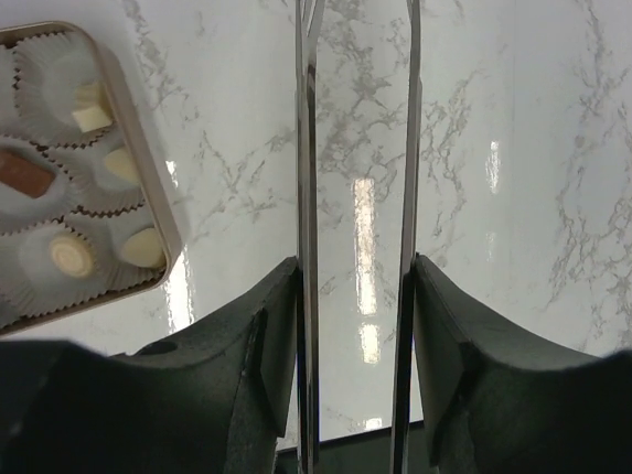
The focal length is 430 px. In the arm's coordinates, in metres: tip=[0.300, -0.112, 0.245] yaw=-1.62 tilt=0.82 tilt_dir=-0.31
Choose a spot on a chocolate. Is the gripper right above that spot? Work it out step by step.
Chocolate: pixel (92, 111)
Spot straight below the gripper: (285, 207)
Error right in the image ≈ -0.136 m
Error up in the image ≈ 0.072 m
Image right, in the arm's axes = (cos(yaw), sin(yaw)) = (cos(-1.62), sin(-1.62)) = (-0.049, -0.999)
Image up, in the arm's axes = (-sin(yaw), cos(yaw)) = (0.999, -0.049)
Move = error right × image right + error up × image up = -0.136 × (-0.049, -0.999) + 0.072 × (0.999, -0.049) = (0.079, 0.132) m
Goal = tip + move = (0.300, -0.112) + (0.079, 0.132) = (0.379, 0.020) m
Distance to move = √(0.079² + 0.132²) = 0.154 m
Lined up (within 0.02 m)? 0.154 ≥ 0.02, so no
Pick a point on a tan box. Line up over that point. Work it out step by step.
Tan box: pixel (149, 204)
Spot straight below the gripper: (285, 207)
Error right in the image ≈ -0.099 m
Error up in the image ≈ 0.009 m
Image right, in the arm's axes = (cos(yaw), sin(yaw)) = (cos(-1.62), sin(-1.62)) = (-0.049, -0.999)
Image up, in the arm's axes = (-sin(yaw), cos(yaw)) = (0.999, -0.049)
Move = error right × image right + error up × image up = -0.099 × (-0.049, -0.999) + 0.009 × (0.999, -0.049) = (0.014, 0.098) m
Goal = tip + move = (0.300, -0.112) + (0.014, 0.098) = (0.314, -0.014) m
Distance to move = √(0.014² + 0.098²) = 0.099 m
Already lined up (within 0.02 m)? 0.099 ≥ 0.02, so no
